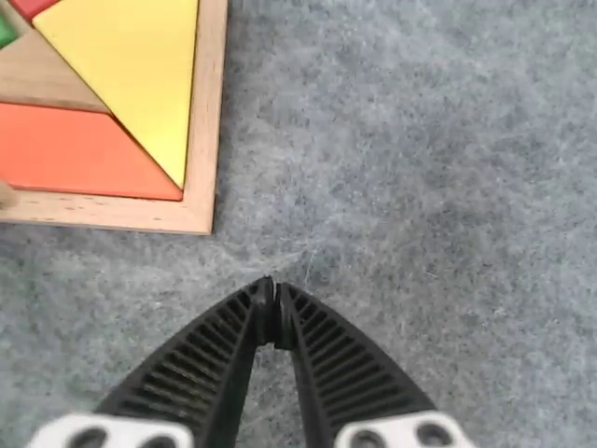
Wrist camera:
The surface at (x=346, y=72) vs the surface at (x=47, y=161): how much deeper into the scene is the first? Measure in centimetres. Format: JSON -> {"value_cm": 2.8}
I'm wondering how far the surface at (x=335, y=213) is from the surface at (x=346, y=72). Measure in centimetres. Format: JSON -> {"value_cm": 5.3}
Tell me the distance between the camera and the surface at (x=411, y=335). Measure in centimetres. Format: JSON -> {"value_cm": 14.6}
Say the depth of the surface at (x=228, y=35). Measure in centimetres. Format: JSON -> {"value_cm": 15.0}
